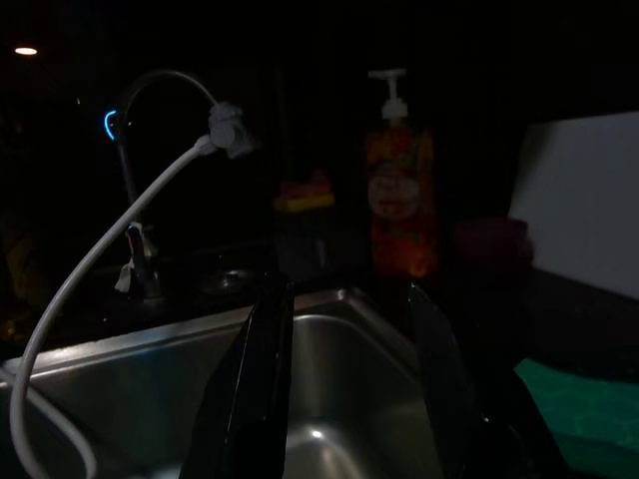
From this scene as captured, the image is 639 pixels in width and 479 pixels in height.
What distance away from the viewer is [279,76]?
569mm

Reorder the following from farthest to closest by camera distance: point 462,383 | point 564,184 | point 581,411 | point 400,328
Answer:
point 564,184 → point 400,328 → point 581,411 → point 462,383

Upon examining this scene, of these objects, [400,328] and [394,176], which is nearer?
[400,328]

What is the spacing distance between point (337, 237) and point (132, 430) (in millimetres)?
348

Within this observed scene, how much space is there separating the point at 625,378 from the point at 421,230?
0.255 m

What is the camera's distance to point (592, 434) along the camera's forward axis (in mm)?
205

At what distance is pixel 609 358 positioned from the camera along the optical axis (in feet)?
1.033

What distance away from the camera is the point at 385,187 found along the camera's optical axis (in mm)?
505

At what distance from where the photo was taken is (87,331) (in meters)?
0.481

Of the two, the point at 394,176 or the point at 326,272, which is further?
the point at 326,272

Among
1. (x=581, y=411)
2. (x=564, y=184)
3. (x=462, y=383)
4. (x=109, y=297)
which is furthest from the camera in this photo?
(x=109, y=297)

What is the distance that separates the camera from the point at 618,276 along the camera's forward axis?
1.382 ft

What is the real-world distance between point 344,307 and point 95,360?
0.301 m

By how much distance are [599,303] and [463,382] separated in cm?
41.8

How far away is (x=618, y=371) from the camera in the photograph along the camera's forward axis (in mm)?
298

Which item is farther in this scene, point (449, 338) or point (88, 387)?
point (88, 387)

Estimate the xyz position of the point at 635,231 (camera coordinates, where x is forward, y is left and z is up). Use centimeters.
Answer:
(41.2, -32.4, 0.4)

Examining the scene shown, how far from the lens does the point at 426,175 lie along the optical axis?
1.609ft

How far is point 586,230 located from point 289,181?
387 mm

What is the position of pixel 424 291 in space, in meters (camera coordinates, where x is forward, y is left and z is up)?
(0.095, -0.025, -0.013)

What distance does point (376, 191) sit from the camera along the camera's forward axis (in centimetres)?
51.5

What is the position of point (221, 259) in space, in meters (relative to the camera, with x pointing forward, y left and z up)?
(0.600, 0.145, -0.037)

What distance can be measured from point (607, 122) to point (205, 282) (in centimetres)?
53.4
